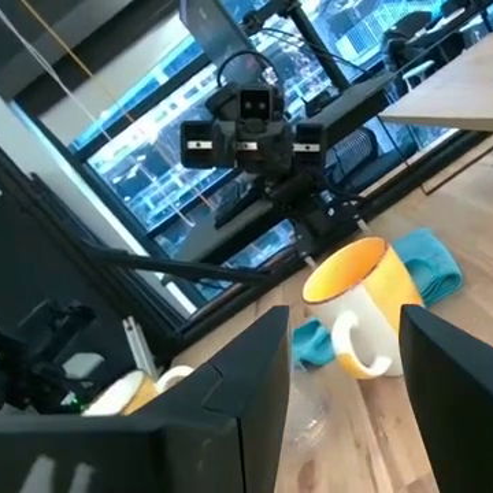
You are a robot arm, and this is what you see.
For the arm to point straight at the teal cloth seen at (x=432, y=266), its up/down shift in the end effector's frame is 5.0 inches down.
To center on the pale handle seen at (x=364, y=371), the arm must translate right.
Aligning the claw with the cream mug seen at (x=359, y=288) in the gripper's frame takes 1.1 inches right and 3.6 inches down.
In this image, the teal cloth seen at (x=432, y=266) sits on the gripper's right.
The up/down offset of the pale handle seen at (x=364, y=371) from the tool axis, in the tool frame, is 5.9 inches down.
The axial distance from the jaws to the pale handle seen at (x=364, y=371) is 7.2 inches.
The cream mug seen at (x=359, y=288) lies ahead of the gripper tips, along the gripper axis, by 8.2 inches.
